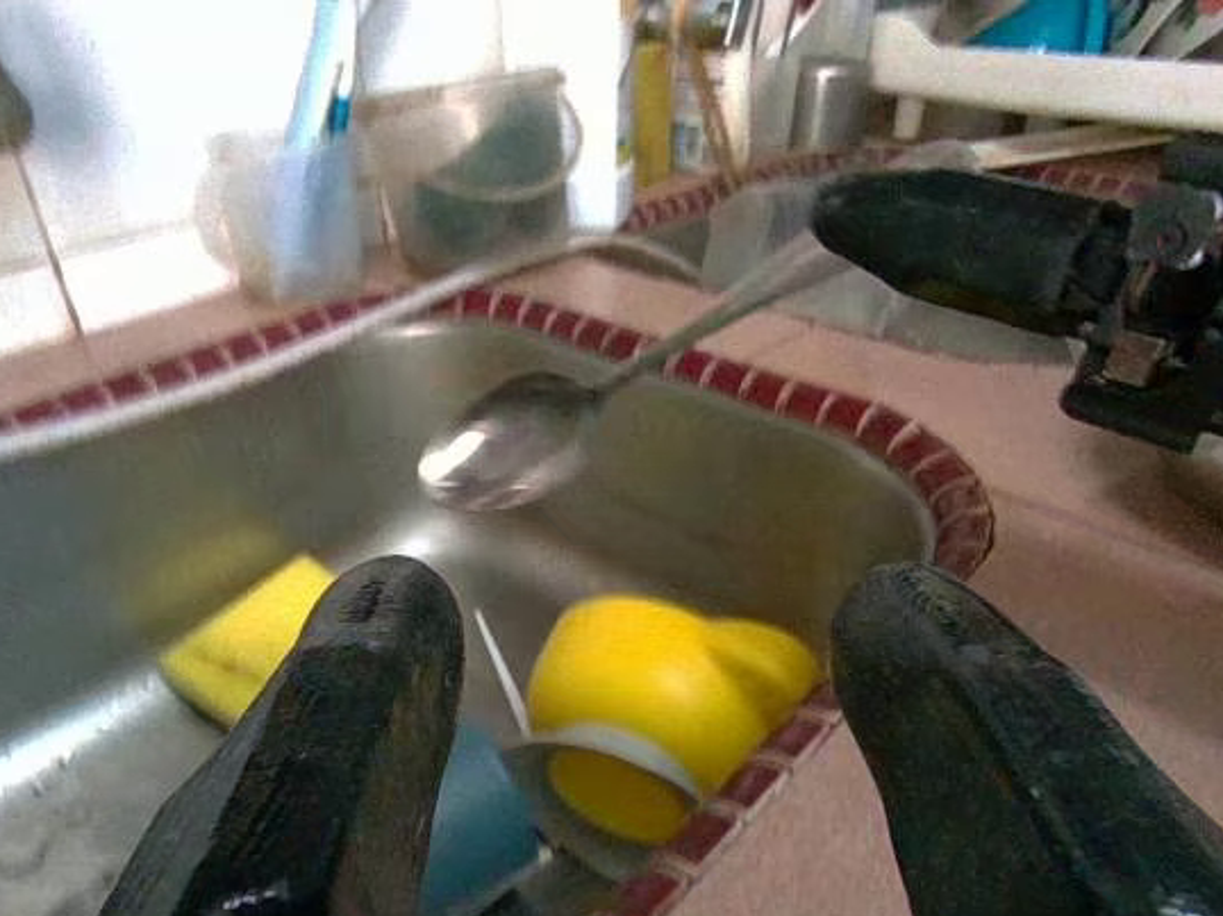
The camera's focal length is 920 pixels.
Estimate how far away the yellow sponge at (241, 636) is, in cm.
46.5
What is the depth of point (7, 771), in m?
0.392
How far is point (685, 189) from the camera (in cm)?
66.3
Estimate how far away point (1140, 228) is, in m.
0.172
